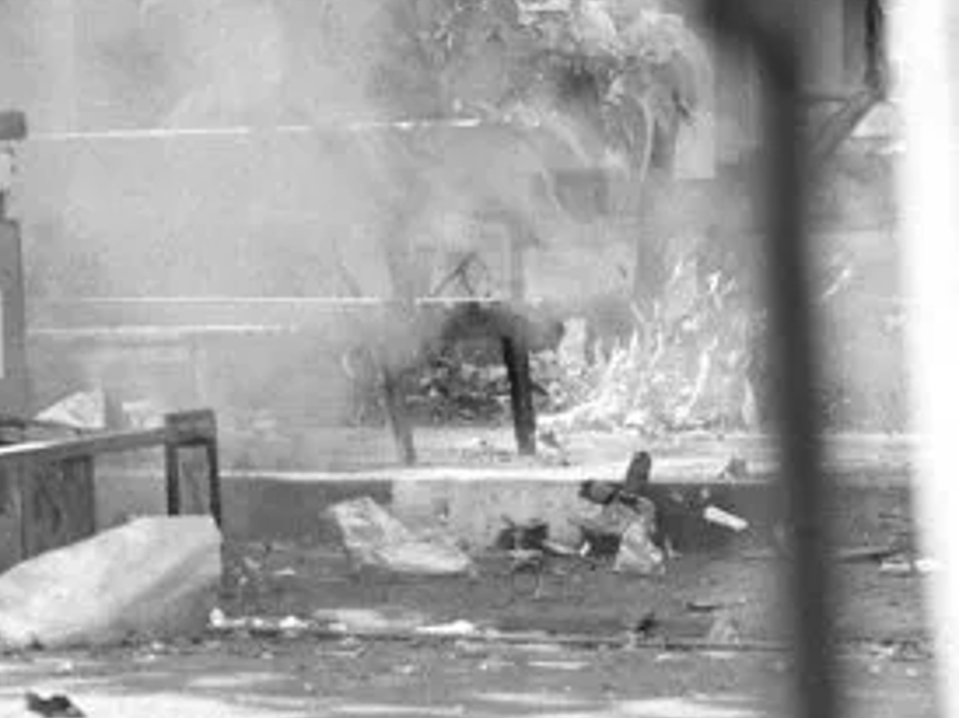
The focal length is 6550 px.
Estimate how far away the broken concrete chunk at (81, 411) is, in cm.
1788.5
